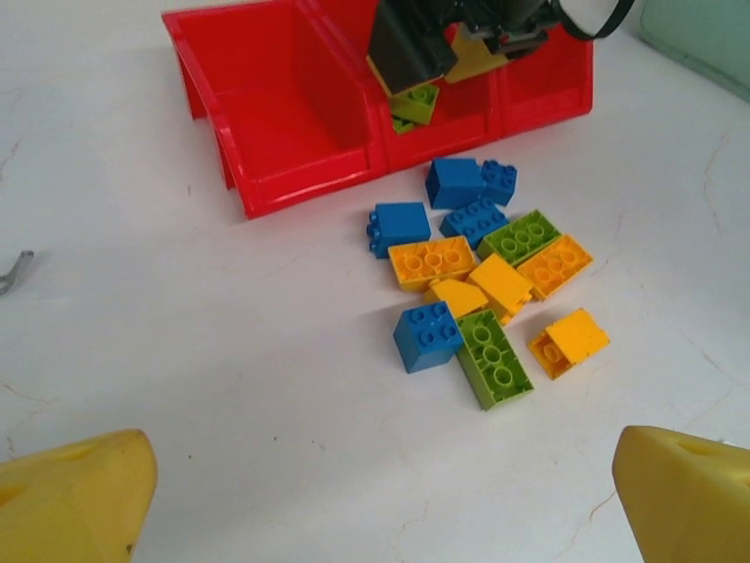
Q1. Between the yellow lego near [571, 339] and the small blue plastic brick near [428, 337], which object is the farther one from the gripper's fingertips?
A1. The yellow lego

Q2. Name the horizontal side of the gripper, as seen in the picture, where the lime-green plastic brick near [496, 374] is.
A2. Right

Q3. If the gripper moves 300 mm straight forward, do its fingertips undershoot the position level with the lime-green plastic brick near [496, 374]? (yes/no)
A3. No

